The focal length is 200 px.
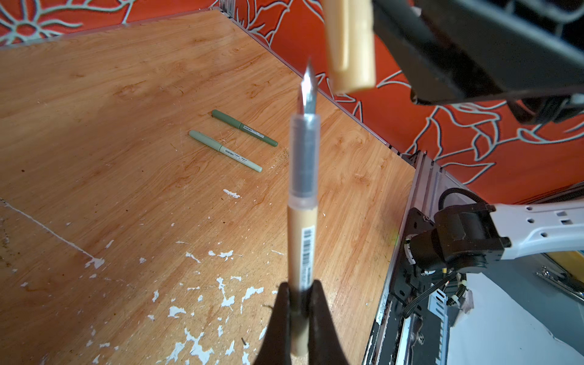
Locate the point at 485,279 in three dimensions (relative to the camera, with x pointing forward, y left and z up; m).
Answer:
(0.440, -0.405, -0.210)

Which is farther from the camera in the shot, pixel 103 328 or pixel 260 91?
pixel 260 91

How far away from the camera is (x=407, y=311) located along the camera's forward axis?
0.34 m

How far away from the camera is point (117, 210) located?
10.79 inches

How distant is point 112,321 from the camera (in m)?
0.22

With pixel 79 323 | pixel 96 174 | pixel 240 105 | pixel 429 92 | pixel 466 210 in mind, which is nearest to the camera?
pixel 429 92

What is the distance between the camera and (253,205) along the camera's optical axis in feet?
1.13

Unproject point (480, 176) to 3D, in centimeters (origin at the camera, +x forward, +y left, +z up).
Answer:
(56.4, -50.4, -0.5)

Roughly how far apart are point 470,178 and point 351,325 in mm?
532

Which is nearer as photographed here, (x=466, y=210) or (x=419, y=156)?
(x=466, y=210)

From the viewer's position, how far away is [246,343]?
253 mm

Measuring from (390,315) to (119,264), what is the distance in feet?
1.29

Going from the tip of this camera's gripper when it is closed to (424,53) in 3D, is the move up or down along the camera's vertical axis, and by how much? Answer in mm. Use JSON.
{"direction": "up", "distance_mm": 93}

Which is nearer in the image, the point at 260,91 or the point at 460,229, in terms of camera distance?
the point at 460,229

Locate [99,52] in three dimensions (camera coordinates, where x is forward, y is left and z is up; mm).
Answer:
(384, 372, 215)

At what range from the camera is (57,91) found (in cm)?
32.3

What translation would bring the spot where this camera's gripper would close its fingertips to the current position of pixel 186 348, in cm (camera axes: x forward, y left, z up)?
(13.9, 12.5, -13.3)

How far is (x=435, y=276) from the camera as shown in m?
0.40

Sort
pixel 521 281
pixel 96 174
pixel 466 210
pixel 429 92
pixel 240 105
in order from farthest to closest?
1. pixel 521 281
2. pixel 240 105
3. pixel 466 210
4. pixel 96 174
5. pixel 429 92

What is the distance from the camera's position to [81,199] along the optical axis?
26.6 centimetres

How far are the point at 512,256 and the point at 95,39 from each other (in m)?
0.77

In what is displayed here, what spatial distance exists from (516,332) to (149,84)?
837mm

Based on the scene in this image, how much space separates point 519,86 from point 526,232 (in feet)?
1.04

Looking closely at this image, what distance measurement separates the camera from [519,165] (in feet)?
1.64

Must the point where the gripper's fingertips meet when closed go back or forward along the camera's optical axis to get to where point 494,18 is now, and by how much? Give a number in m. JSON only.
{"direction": "back", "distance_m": 0.039}

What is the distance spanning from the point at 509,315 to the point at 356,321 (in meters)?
0.36

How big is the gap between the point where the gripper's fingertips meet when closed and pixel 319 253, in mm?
261
